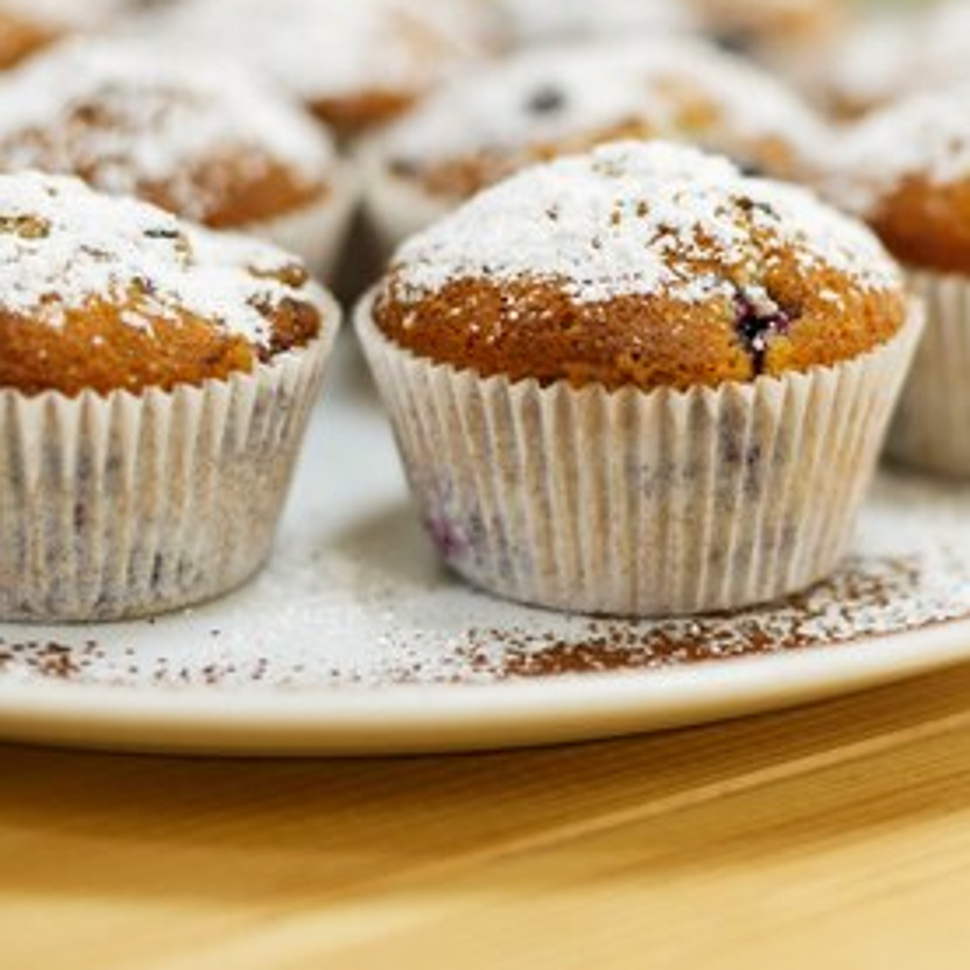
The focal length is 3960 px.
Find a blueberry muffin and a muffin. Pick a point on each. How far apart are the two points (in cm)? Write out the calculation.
Blueberry muffin: pixel (639, 383), depth ≈ 50.3 cm
Muffin: pixel (54, 397), depth ≈ 49.2 cm
Offset in the image plane ≈ 7.2 cm
Depth offset = 50.3 − 49.2 = 1.1 cm
Distance = √(offset in the image plane² + depth offset²) = √(7.2² + 1.1²) = 7.3 cm
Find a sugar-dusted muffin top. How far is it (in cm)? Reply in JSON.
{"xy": [43, 299], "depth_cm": 49.7}
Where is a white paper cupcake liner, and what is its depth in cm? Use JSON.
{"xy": [54, 485], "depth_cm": 49.7}
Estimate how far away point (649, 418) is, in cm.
50.6
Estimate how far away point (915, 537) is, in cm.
54.4
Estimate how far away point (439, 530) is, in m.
0.521
